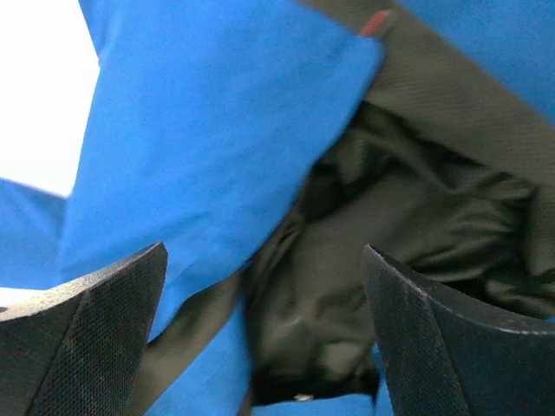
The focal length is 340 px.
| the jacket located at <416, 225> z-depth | 24.3 cm |
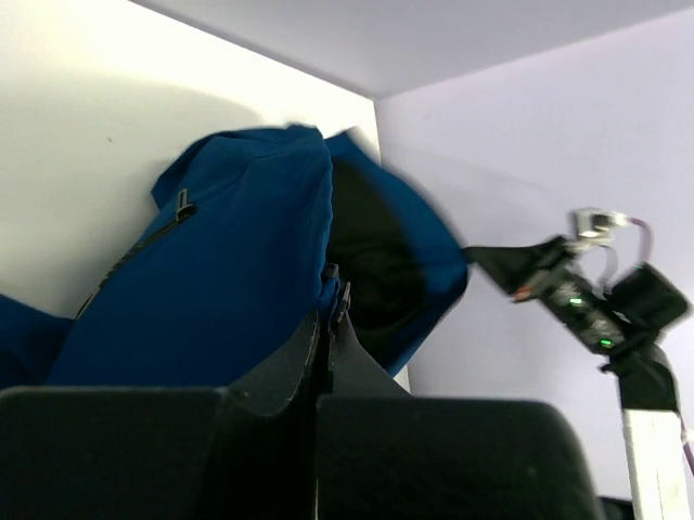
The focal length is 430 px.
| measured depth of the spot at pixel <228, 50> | 55.5 cm |
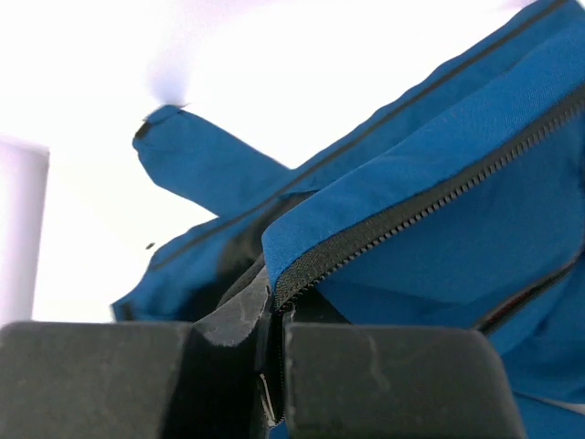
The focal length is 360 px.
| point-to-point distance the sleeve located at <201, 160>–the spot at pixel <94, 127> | 28.3 cm |
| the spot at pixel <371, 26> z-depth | 45.4 cm |
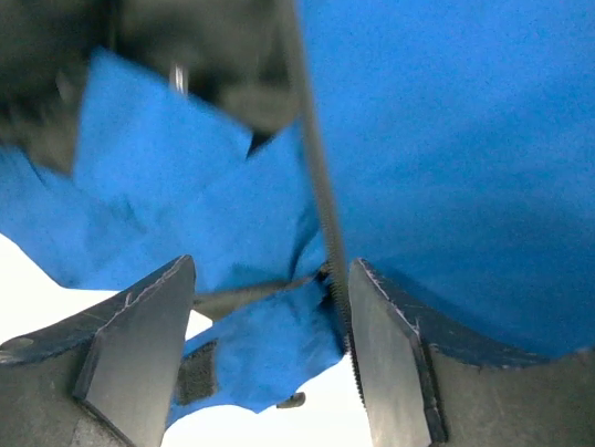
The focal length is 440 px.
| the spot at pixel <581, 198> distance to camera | 16.7 cm |
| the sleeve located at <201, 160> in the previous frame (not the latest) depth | 55.9 cm |
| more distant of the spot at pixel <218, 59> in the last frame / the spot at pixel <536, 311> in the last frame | the spot at pixel <218, 59> in the last frame |
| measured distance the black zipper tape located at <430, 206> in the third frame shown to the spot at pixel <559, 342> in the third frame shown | 25.7 cm |
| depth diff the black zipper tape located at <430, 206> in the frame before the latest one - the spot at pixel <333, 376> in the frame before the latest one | 8.0 cm |
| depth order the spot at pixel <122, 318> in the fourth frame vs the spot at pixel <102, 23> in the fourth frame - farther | the spot at pixel <102, 23> in the fourth frame |
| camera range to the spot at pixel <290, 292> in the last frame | 22.9 cm |
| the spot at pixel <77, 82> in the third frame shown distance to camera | 54.3 cm |
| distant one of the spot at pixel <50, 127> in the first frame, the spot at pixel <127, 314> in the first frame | the spot at pixel <50, 127> in the first frame |
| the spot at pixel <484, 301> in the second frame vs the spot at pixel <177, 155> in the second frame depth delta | 41.2 cm |
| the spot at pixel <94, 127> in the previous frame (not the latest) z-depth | 68.3 cm |
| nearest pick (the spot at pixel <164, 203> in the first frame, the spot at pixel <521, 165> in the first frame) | the spot at pixel <521, 165> in the first frame |
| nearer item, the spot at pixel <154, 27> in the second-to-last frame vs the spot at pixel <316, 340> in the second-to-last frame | the spot at pixel <316, 340> in the second-to-last frame |
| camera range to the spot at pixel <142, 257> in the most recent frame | 25.8 cm |
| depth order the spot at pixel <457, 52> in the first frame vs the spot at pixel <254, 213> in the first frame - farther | the spot at pixel <254, 213> in the first frame |
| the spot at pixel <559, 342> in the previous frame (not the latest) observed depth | 28.0 cm |
